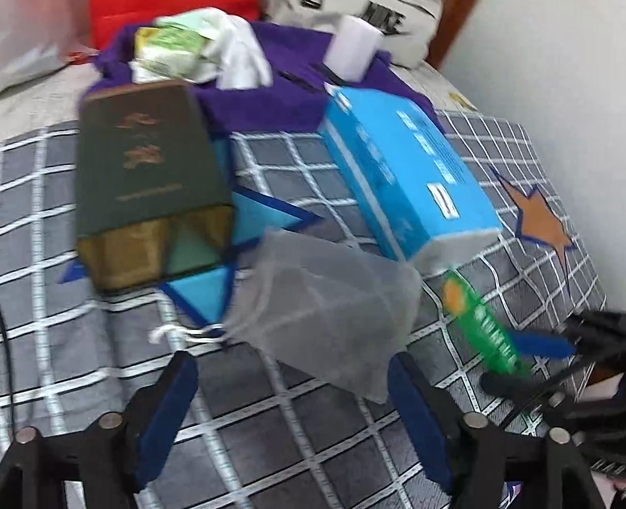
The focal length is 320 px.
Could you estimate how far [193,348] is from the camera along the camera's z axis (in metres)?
0.15

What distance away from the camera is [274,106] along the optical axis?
244 mm

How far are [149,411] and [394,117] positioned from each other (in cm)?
24.6

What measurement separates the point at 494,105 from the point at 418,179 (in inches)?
24.58

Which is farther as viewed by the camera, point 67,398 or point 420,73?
point 420,73

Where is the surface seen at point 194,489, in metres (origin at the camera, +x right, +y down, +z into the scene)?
(-0.055, 0.112, 0.114)

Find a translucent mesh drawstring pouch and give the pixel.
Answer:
(329, 308)

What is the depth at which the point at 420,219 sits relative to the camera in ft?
0.60

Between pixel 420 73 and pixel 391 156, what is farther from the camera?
pixel 420 73

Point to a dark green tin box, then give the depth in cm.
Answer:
(143, 178), 12.9 cm

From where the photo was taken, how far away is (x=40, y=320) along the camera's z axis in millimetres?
128

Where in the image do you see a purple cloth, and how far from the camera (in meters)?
(267, 101), 0.237 meters

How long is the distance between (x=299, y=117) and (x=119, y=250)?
0.640ft

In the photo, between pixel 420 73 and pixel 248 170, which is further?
pixel 420 73

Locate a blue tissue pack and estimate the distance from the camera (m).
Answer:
(407, 168), 0.201 m

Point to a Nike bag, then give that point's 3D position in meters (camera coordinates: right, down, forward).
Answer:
(360,13), at (0.077, -0.362, 0.373)

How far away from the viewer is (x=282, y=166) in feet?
0.81

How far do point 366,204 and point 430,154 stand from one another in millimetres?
63

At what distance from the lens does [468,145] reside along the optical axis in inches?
14.88

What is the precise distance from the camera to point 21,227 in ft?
0.48

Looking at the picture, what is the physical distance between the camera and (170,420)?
3.03 inches

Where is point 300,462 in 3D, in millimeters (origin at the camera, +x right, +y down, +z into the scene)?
(-5, 108, 141)
